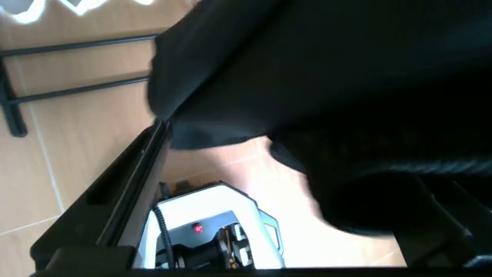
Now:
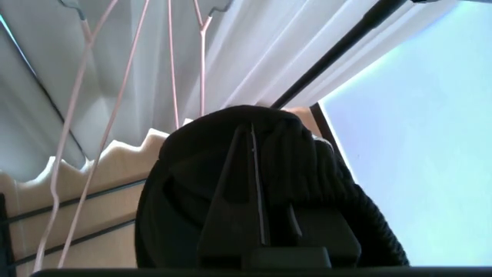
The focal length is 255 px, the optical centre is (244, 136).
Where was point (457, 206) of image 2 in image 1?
out of view
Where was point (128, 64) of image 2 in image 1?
out of view
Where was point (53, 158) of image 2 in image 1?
out of view
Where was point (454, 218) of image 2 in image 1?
out of view
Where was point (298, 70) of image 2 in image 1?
out of view
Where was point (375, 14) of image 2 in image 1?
out of view
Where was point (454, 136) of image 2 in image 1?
out of view
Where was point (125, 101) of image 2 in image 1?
out of view
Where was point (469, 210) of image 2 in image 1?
out of view
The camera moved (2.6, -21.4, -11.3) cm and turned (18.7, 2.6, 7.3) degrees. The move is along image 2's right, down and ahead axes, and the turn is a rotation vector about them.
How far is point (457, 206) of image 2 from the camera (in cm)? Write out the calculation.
Same point in image 1: out of view, so can't triangulate
Estimated depth ≈ 116.5 cm
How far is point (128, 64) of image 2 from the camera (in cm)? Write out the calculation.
Same point in image 1: out of view, so can't triangulate
Estimated depth ≈ 68.7 cm
